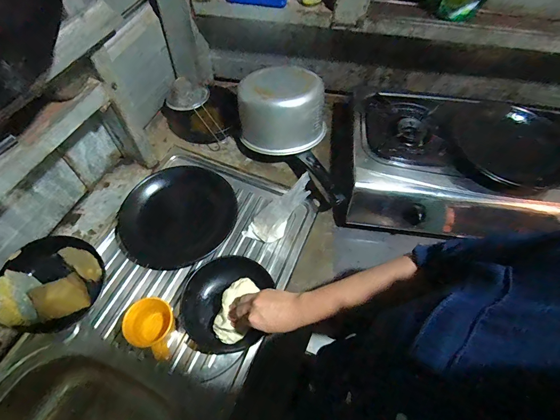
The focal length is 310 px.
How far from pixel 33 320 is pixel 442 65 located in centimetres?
104.2

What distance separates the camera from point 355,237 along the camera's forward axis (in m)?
0.723

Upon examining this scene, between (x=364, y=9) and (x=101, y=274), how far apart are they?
2.497 ft

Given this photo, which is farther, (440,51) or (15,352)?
(440,51)

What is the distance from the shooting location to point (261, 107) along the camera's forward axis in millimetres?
691

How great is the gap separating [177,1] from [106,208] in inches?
19.35

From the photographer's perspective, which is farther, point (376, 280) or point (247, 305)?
point (247, 305)

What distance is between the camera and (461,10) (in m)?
0.648

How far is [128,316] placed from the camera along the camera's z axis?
0.542 m

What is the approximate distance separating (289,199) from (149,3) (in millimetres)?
553

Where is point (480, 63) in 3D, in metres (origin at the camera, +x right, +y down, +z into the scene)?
(0.498, -0.365, 0.768)

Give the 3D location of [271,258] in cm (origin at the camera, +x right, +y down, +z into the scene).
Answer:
(-1.9, 11.3, 72.3)

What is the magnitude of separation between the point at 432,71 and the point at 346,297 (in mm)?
677

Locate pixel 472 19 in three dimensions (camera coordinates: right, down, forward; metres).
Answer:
(0.418, -0.412, 0.669)

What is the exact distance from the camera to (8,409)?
0.607 metres

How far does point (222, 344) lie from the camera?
57.0 centimetres

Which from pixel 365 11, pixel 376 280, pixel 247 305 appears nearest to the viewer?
pixel 376 280

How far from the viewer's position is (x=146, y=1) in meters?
0.692

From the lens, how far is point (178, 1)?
68.6cm

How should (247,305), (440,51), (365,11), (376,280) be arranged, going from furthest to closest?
(440,51), (365,11), (247,305), (376,280)

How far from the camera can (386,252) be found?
0.714m

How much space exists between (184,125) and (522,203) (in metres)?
0.811

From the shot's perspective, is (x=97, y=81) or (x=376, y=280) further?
(x=97, y=81)
